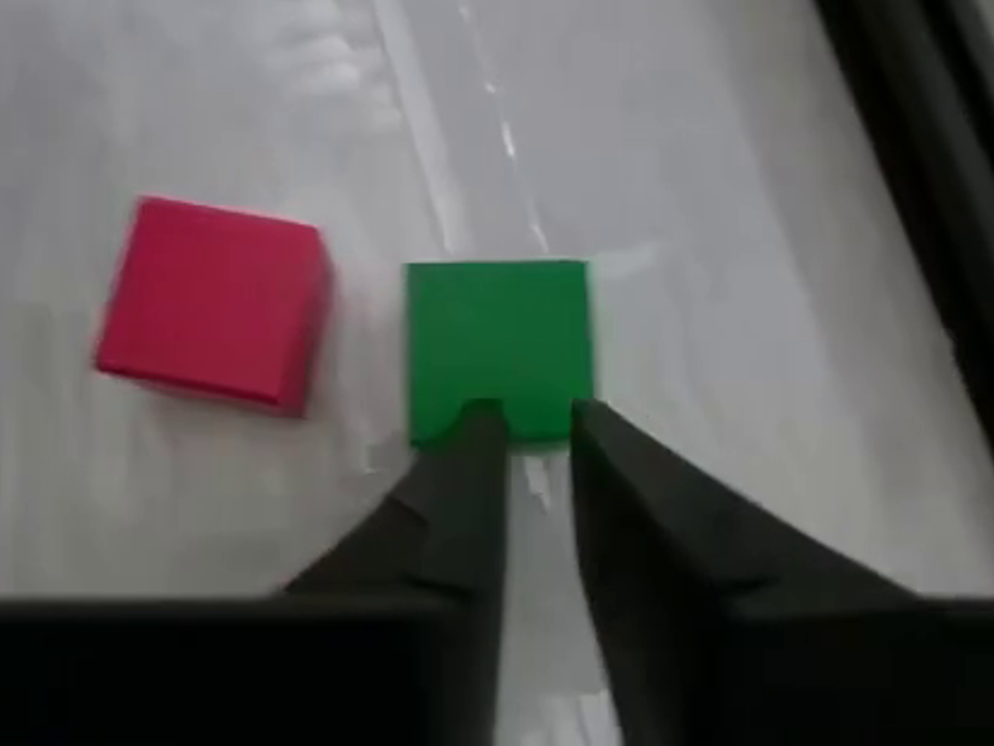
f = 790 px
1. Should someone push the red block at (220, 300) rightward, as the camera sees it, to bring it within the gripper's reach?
yes
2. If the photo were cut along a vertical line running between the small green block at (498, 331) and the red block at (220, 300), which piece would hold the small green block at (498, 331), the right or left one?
right
